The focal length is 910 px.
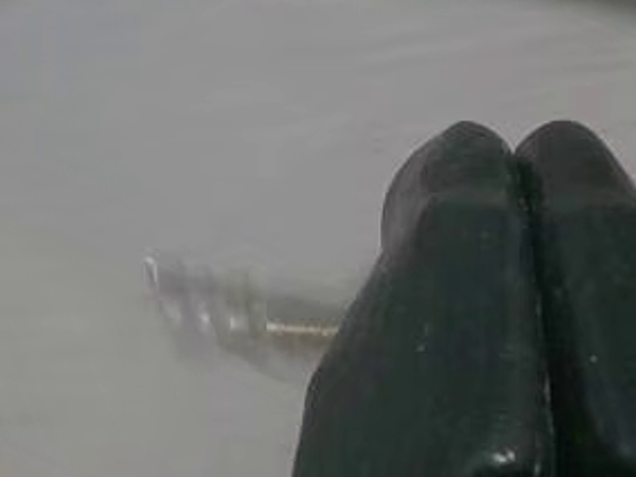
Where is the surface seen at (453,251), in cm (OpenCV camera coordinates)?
(1.0, 0.1, 6.9)

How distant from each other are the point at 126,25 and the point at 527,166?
6.77 inches

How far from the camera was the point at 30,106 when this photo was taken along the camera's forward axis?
26.8cm

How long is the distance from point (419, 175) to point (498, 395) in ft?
0.092

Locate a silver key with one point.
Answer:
[236, 307]

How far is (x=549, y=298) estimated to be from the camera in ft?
0.221

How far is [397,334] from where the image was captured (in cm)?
6.5

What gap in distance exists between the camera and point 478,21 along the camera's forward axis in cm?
17.9

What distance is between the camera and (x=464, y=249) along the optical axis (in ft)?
0.227

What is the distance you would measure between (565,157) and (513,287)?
0.064ft

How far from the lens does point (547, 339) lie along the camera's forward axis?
0.215ft

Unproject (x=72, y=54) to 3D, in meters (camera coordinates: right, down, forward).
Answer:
(-0.065, -0.050, 0.249)

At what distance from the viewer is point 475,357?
2.42 inches

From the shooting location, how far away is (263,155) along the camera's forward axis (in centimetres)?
23.1
